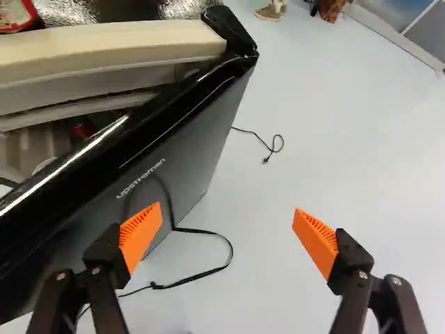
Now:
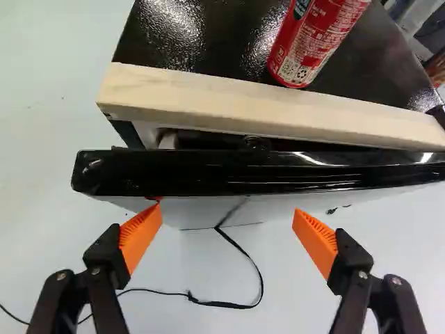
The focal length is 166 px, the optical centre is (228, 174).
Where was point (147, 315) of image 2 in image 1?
hidden
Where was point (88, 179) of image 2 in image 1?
moved
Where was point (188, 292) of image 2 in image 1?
[151, 283]
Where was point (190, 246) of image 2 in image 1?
hidden
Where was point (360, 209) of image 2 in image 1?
[291, 149]
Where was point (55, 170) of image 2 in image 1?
out of view
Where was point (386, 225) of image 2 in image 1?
[316, 154]
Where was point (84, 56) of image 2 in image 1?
out of view
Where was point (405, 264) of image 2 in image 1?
[340, 180]
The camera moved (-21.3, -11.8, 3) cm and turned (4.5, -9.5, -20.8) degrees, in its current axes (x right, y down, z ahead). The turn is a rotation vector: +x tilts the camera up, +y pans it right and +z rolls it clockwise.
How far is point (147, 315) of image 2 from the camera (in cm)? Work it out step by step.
Same point in image 1: hidden, so can't triangulate
Estimated depth: about 71.3 cm
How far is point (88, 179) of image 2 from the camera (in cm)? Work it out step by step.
Same point in image 1: it moved, so can't triangulate
Estimated depth: about 14.1 cm
